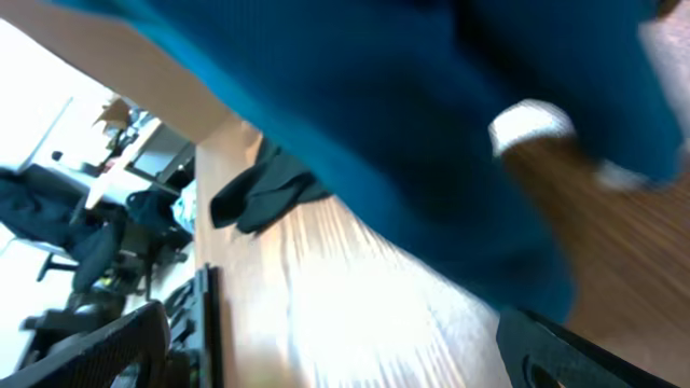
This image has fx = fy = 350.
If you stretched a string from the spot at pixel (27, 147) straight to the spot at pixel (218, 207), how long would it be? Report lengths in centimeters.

Approx. 239.9 cm

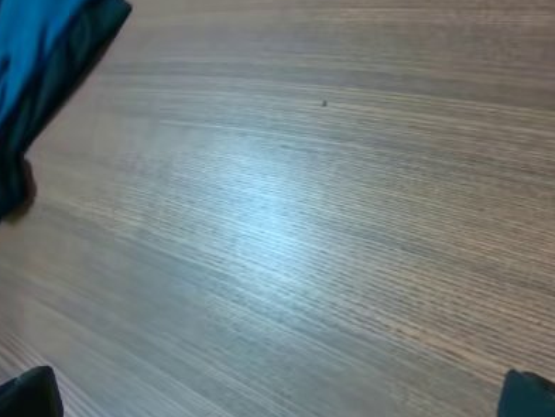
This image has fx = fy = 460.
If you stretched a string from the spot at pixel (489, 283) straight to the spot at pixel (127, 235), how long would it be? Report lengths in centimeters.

Approx. 27.4 cm

